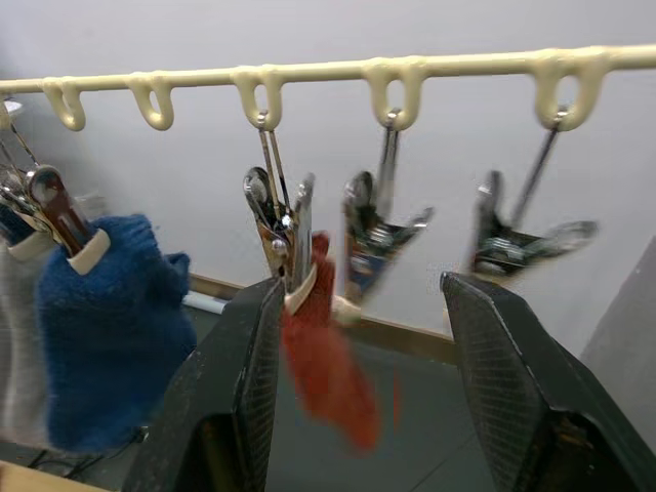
Ranking the point at [470, 44] and the point at [488, 342] by depth, the farther comes out as the point at [470, 44].
The point at [128, 299] is at a depth of 0.203 m.
The direct distance between the point at [128, 299] and the point at [566, 367] works out to 0.198 m.
The point at [566, 367] has a depth from the camera of 0.065 m.
distance from the point at [488, 342] to the point at [520, 375] is roughly 0.012 m
